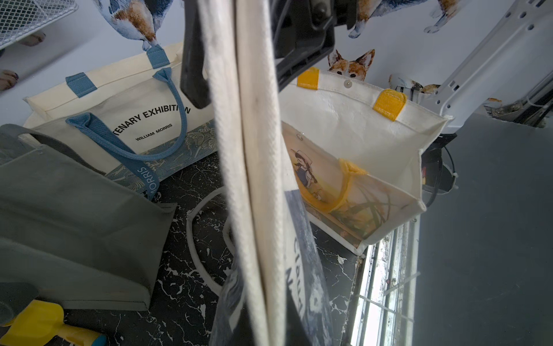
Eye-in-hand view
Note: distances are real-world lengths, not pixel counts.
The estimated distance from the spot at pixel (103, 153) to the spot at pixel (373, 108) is 0.516 metres.
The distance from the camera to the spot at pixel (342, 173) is 0.264 metres.
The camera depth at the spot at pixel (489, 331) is 0.318 metres.
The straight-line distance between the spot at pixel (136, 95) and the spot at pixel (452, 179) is 0.714 metres.
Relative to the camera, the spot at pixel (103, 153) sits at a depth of 0.395 metres.
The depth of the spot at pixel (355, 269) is 0.382 metres.
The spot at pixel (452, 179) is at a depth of 0.459 metres.
